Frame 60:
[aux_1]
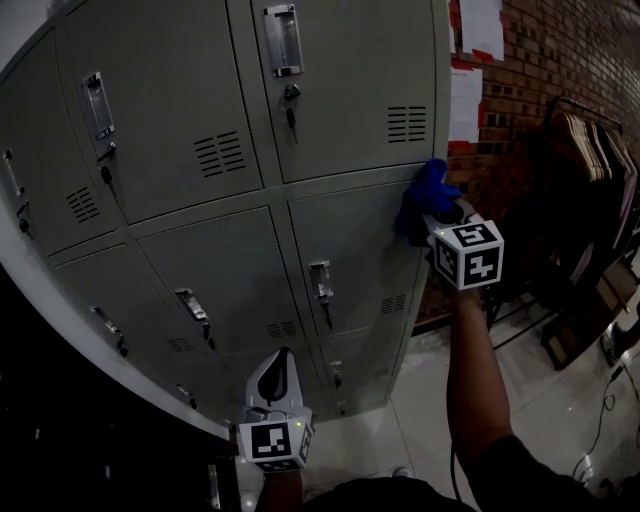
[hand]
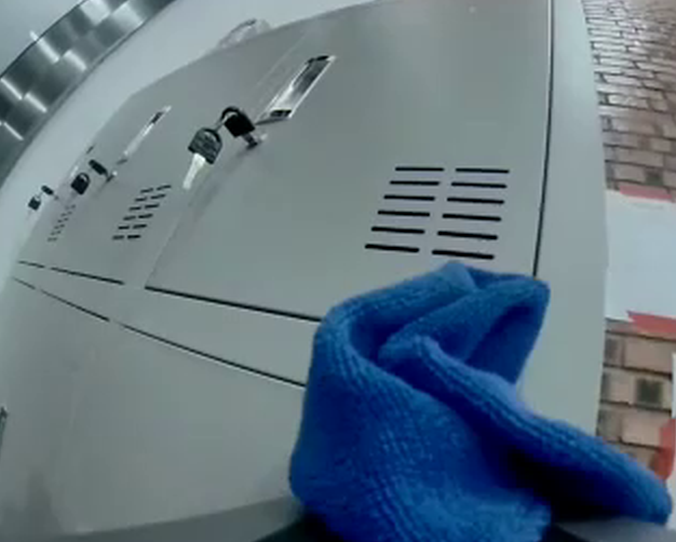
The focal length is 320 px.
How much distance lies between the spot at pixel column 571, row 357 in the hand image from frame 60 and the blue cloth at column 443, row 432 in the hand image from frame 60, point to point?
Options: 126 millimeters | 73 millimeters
73 millimeters
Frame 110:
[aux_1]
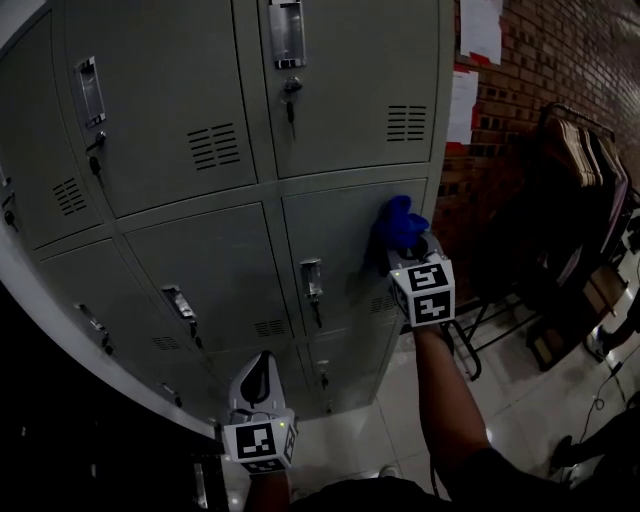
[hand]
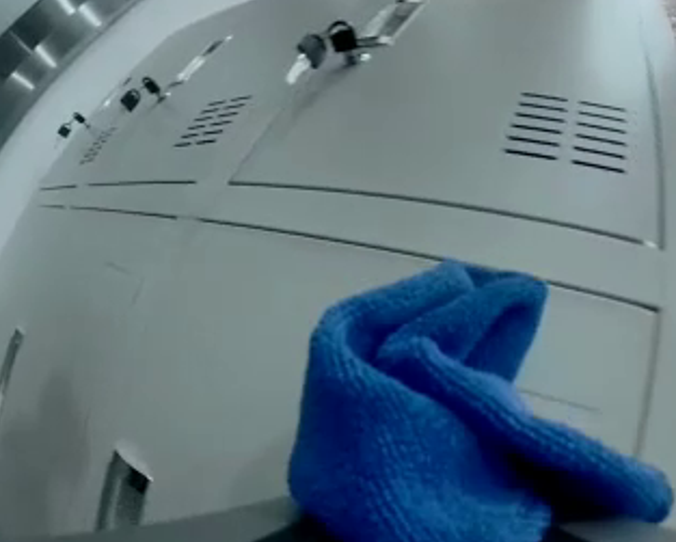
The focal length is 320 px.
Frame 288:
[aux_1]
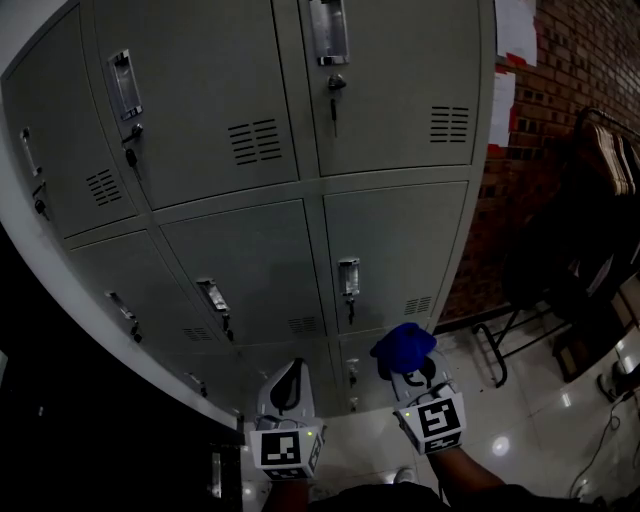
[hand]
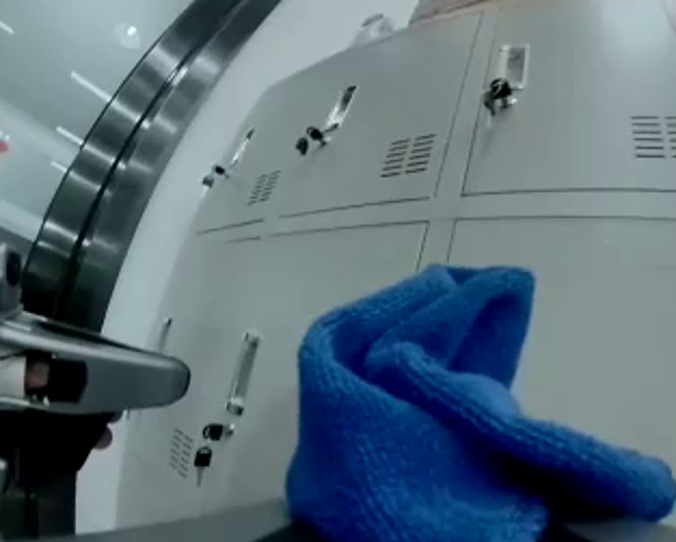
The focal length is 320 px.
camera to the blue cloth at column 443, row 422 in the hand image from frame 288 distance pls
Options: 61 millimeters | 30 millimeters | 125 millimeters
61 millimeters
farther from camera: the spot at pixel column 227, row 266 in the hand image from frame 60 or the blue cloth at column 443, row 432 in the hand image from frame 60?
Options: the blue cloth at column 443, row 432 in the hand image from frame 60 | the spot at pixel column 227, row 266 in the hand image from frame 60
the spot at pixel column 227, row 266 in the hand image from frame 60
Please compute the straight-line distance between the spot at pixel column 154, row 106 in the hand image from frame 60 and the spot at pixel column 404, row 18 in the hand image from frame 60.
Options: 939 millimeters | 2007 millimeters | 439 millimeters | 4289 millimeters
439 millimeters
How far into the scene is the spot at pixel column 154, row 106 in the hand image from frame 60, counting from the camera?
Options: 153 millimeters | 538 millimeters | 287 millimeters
538 millimeters
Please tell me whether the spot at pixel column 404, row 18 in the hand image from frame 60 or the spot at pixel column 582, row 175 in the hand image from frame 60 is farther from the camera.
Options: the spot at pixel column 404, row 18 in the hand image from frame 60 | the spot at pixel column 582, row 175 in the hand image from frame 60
the spot at pixel column 404, row 18 in the hand image from frame 60
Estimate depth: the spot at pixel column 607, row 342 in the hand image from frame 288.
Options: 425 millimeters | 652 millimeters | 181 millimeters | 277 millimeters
181 millimeters
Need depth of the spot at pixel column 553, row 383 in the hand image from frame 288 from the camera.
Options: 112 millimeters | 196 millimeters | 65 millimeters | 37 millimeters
196 millimeters
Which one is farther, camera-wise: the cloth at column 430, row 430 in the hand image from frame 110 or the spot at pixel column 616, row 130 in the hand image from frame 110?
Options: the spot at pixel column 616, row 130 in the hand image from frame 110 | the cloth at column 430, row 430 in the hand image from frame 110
the spot at pixel column 616, row 130 in the hand image from frame 110
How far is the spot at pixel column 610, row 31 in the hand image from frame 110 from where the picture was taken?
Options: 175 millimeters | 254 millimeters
175 millimeters
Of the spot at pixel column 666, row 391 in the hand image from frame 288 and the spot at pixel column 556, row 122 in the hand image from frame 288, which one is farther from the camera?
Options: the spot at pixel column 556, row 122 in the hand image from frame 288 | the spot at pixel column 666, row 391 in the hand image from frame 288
the spot at pixel column 556, row 122 in the hand image from frame 288
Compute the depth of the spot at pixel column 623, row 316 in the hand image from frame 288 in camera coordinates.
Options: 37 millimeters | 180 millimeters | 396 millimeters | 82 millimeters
180 millimeters
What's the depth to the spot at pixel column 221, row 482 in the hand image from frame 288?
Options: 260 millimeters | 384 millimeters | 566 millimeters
384 millimeters
